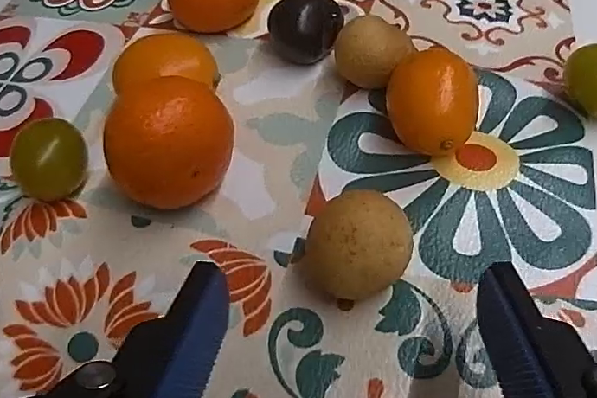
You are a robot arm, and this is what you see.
In the OpenGL convention, where the camera looks down the negative z axis, which object has a z value nearer to zero, the tan round fruit near (356, 253) or the dark fruit near (304, 22)?
the tan round fruit

If a torch held at the camera lights two identical objects, which ends up lit more weakly, the tan round fruit near (356, 253) or the dark fruit near (304, 22)?
the dark fruit

